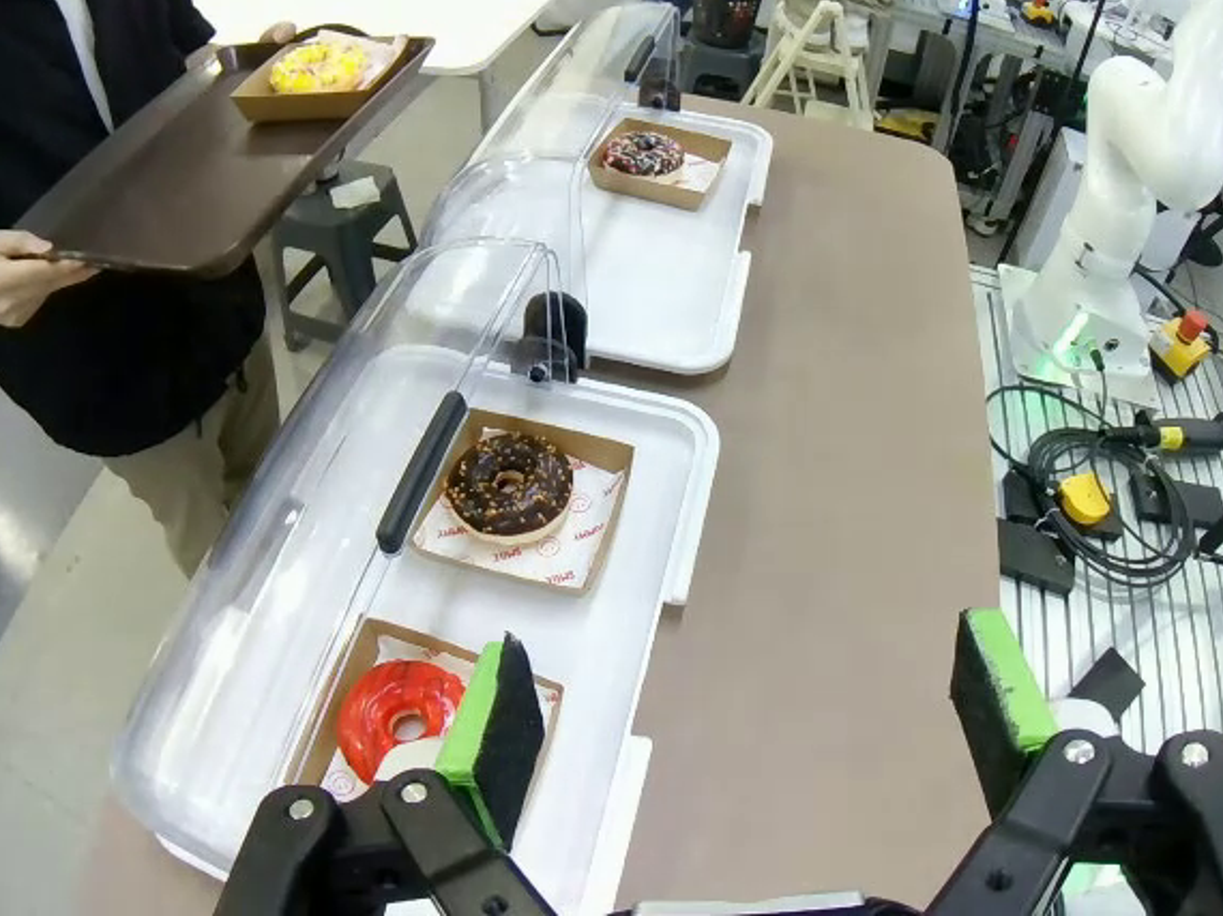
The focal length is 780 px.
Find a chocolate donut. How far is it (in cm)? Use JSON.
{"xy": [640, 153], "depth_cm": 85.6}
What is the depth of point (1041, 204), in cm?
210.8
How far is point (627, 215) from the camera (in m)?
0.831
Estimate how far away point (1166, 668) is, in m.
0.689
